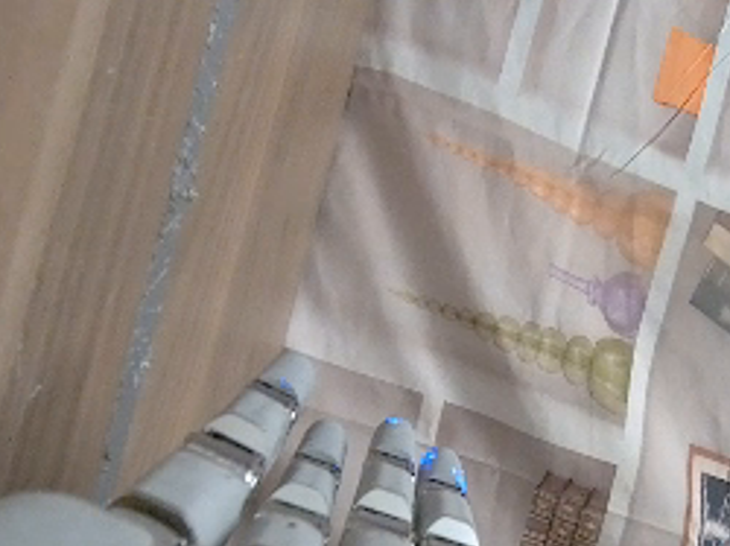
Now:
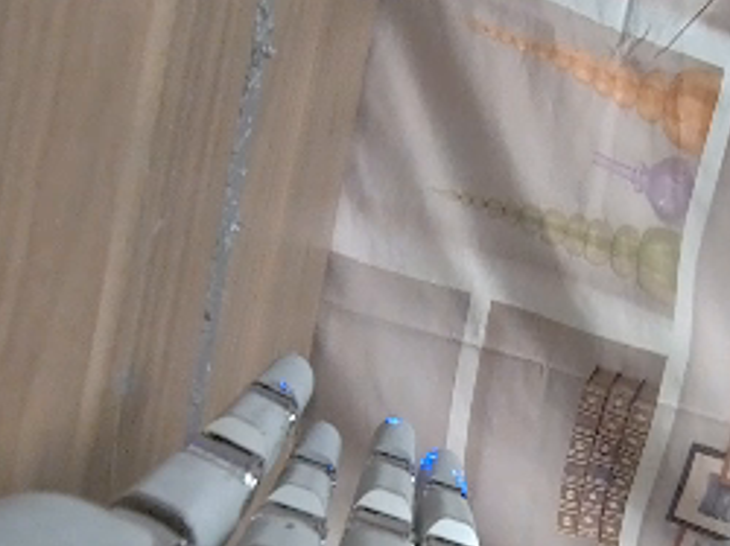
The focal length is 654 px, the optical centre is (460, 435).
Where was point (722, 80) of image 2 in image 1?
[675, 202]
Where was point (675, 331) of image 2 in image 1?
[626, 440]
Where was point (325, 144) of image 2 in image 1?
[274, 254]
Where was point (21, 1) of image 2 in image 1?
out of view
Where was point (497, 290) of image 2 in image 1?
[450, 392]
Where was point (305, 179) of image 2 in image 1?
[247, 292]
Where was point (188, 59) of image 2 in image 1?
[79, 228]
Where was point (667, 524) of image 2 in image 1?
out of view
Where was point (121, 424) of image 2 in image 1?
out of view
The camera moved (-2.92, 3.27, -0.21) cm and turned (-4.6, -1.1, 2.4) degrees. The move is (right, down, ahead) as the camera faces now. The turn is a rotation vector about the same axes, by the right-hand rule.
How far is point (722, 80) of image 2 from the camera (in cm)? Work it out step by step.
Same point in image 1: (675, 202)
Lens distortion: small, but non-square pixels can throw off triangulation
Depth by eye ≈ 49.7 cm
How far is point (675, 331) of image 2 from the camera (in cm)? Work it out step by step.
Same point in image 1: (626, 440)
Lens distortion: small, but non-square pixels can throw off triangulation
Depth by eye ≈ 50.8 cm
